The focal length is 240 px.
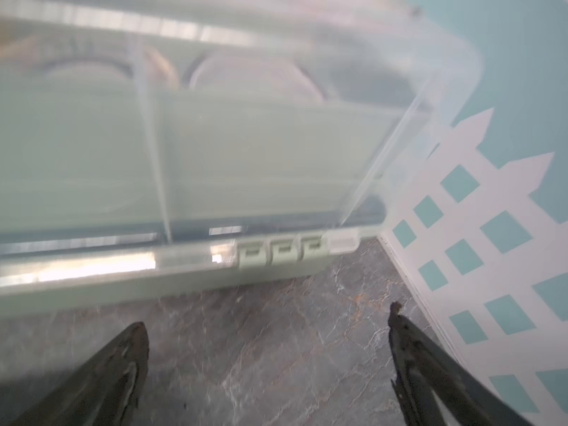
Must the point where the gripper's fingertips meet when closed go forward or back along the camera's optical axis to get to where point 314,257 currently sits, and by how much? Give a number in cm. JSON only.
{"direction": "forward", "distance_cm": 5.3}

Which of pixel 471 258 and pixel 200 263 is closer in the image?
pixel 200 263

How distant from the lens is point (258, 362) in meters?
0.205

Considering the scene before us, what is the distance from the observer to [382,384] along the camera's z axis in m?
0.223

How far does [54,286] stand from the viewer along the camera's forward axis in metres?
0.104

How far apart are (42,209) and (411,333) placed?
15.7 cm

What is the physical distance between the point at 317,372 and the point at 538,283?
0.693 ft

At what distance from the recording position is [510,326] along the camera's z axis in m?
0.258

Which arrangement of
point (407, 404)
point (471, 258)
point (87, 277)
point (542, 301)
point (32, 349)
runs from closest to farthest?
1. point (407, 404)
2. point (87, 277)
3. point (32, 349)
4. point (542, 301)
5. point (471, 258)

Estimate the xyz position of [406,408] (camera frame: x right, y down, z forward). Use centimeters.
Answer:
(4.2, 6.4, 8.8)

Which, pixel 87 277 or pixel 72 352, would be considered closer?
pixel 87 277

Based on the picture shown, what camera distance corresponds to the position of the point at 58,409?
0.051m

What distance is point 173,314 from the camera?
20.7 cm

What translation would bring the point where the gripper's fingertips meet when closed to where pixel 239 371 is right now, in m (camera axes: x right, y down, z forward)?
(-0.031, 0.073, 0.102)

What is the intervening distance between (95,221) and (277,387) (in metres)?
0.180

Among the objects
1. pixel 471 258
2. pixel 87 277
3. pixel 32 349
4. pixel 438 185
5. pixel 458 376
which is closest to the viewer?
pixel 458 376

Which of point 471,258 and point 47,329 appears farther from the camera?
point 471,258

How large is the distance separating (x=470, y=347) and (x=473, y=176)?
0.183 metres

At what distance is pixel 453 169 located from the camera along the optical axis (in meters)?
0.282

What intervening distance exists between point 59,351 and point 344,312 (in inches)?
9.71

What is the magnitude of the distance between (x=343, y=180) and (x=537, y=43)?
0.706 feet

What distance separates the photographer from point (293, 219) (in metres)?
0.151

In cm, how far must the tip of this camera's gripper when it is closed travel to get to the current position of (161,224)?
8.0

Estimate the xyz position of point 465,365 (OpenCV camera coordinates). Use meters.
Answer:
(0.214, 0.168, 0.303)

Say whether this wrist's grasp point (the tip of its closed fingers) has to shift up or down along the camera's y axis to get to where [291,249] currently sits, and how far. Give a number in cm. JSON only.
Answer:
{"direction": "up", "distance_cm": 2.9}

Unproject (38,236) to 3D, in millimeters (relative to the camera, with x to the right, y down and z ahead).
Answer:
(-117, 10, 104)

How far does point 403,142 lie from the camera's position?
132 mm
